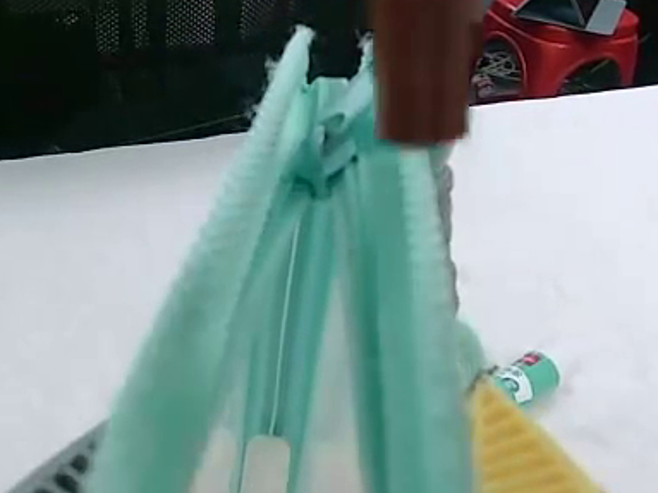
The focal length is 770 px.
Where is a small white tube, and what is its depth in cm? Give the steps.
Pixel: (521, 380)
Edges: (517, 359), (537, 399)
Apparent size = sqrt((537 - 517)^2 + (399 - 359)^2) = 45 px
Real size: about 2.1 cm
Depth = focal length * real size / apparent size = 770 * 2.1 / 45 = 35.9 cm
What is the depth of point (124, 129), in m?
0.71
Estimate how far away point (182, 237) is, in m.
0.45
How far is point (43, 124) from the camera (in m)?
0.70
